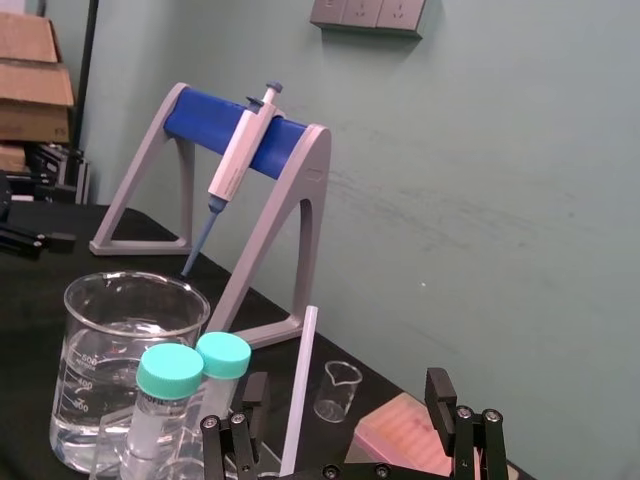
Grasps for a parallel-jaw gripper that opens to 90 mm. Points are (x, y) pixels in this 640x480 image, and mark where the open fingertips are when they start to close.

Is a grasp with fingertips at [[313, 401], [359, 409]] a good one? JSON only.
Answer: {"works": true}

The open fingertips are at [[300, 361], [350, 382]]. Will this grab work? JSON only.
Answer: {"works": false, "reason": "slips"}

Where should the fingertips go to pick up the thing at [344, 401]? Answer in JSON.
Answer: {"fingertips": [[307, 383], [362, 407]]}

